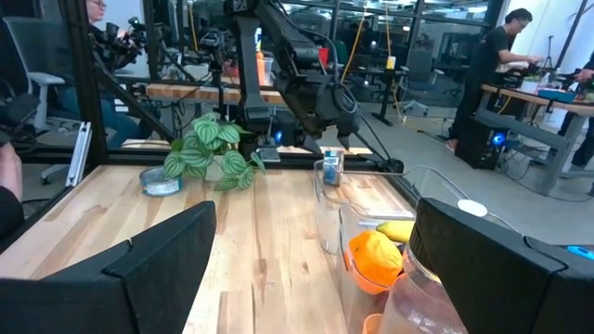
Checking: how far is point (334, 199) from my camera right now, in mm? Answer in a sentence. Measured from the camera, point (334, 199) is 686 mm away.
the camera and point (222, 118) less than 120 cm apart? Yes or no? Yes
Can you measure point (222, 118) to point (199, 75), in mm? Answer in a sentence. The direct distance between point (222, 118) and point (199, 75) works out to 1285 mm.
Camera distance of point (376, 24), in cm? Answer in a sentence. Relative to the camera, point (376, 24) sits at a depth of 460.6 cm.
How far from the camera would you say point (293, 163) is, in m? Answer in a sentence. Along the camera's viewing axis, point (293, 163) is 0.839 m out.
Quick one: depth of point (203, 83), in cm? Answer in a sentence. From the lens, point (203, 83) is about 181.2 cm away.
